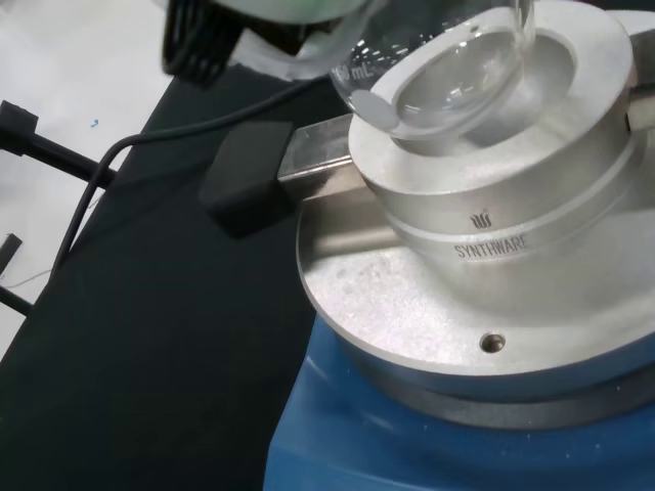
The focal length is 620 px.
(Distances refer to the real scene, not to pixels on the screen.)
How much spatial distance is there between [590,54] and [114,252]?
371 mm

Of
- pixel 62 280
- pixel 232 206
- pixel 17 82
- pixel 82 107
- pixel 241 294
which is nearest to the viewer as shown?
pixel 232 206

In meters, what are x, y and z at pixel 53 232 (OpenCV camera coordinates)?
(-1.100, -0.055, 2.509)

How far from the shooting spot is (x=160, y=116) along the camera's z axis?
571 millimetres

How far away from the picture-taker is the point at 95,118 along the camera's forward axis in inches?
111.58

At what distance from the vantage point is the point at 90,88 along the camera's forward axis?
3095mm

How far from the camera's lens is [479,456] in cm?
16.7

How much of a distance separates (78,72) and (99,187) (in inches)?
124.06

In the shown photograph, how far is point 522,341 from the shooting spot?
0.147 metres

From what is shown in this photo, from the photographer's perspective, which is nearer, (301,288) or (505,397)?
(505,397)

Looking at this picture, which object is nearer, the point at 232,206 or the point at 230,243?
the point at 232,206

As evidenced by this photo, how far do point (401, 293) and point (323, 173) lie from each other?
47mm

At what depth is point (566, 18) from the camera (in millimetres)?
172

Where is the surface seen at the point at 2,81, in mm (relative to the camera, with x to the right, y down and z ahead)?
(-2016, -1019, 3882)

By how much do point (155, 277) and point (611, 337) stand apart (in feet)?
1.048

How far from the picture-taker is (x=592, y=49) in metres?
0.159

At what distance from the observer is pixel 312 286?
192 millimetres

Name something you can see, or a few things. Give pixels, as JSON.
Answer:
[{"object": "bulb", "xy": [440, 75]}]
